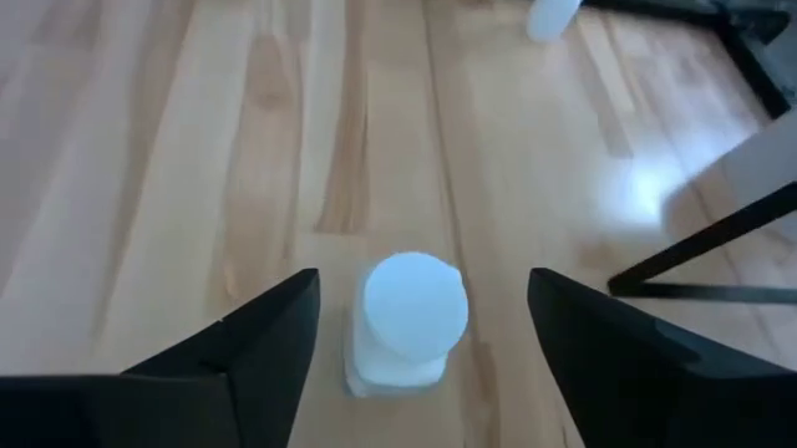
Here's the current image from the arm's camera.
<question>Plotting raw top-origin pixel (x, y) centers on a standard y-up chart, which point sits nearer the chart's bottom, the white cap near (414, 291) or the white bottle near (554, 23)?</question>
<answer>The white bottle</answer>
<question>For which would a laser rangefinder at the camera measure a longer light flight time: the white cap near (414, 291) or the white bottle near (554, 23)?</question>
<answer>The white bottle</answer>
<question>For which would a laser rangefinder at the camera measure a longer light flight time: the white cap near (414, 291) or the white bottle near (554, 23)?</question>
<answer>The white bottle</answer>
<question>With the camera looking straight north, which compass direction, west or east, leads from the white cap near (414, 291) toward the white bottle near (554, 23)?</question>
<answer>East</answer>
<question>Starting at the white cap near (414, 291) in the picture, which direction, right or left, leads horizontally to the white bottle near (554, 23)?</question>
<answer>Right</answer>
